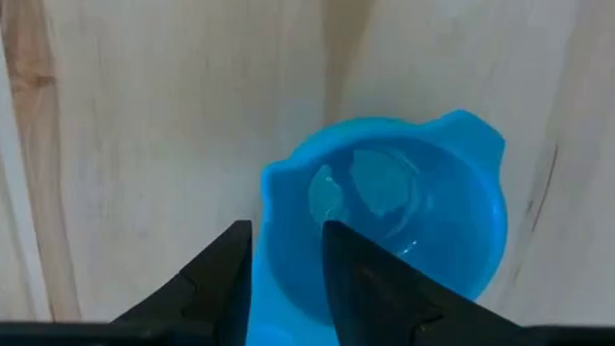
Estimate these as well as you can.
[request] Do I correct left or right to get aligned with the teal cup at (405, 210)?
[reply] right
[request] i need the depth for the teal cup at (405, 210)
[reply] 138 millimetres
